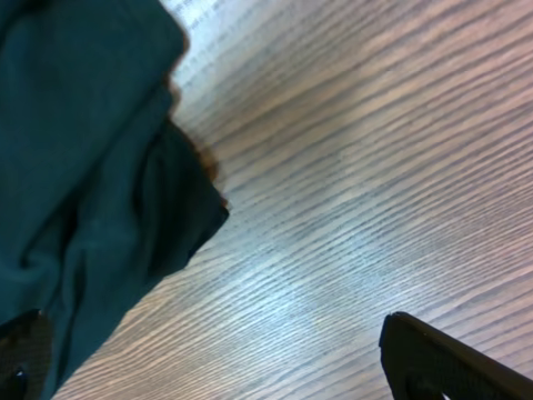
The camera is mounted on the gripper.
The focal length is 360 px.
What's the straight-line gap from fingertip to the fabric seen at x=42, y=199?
about 0.128 metres
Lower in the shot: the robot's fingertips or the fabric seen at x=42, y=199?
the robot's fingertips
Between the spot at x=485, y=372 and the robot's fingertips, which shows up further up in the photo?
the robot's fingertips
